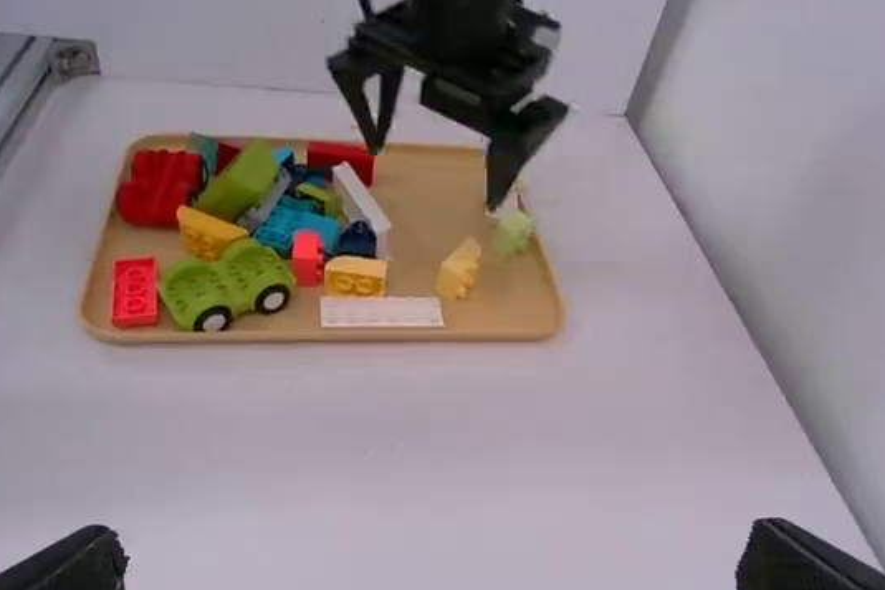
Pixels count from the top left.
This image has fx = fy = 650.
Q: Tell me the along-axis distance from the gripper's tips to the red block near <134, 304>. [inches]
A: 14.4 in
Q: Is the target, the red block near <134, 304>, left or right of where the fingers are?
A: Left
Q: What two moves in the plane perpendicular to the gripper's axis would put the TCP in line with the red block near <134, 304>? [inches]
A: Left by 8.8 in, down by 4.9 in
